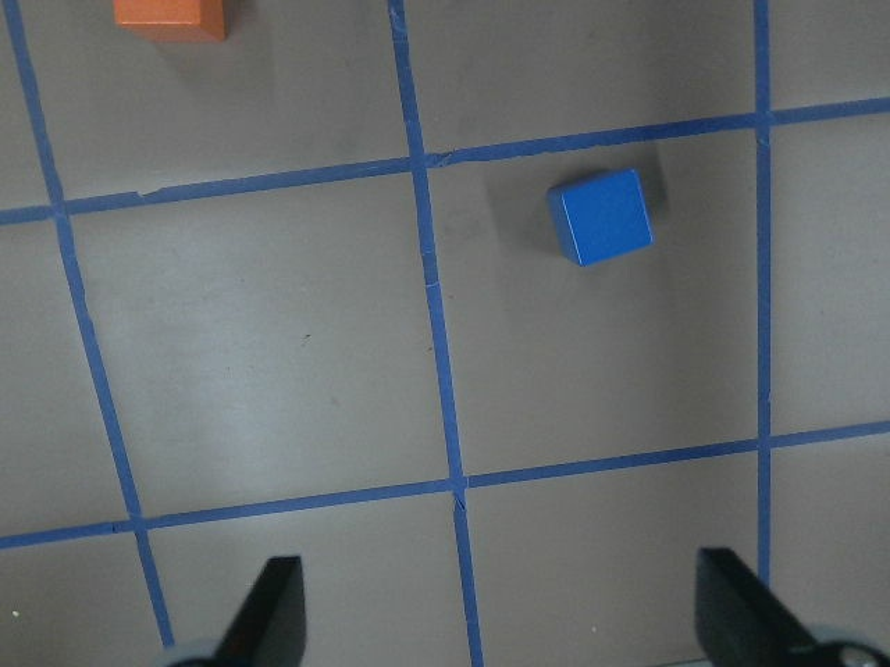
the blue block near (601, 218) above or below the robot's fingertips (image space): above
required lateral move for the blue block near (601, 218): right
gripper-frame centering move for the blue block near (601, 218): 0.08m right / 0.11m up
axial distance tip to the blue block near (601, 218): 0.25m
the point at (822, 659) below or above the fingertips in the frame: below
